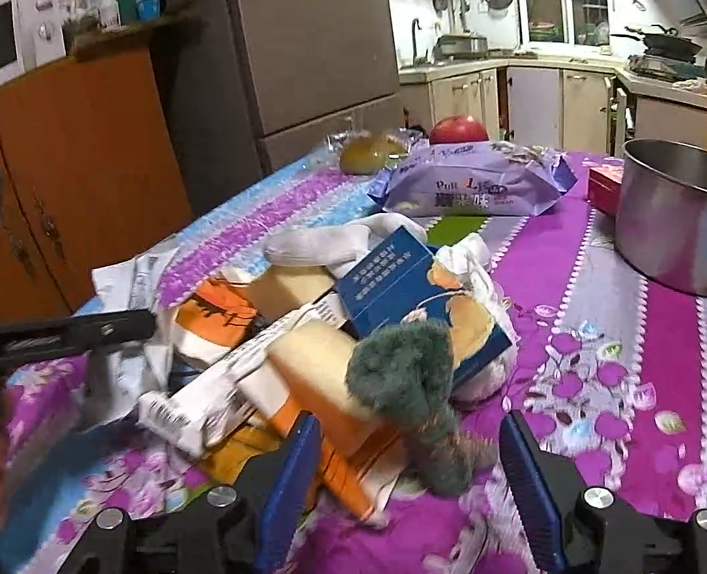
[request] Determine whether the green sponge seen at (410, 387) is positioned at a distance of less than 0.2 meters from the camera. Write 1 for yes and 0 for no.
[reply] 1
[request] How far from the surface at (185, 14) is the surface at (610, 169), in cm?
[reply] 94.8 centimeters
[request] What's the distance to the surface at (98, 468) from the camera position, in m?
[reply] 0.207 meters
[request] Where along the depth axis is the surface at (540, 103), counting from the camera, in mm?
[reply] 2431 millimeters
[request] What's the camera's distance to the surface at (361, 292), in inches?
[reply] 8.5 inches
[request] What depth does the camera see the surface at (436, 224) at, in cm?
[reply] 37.6 centimeters
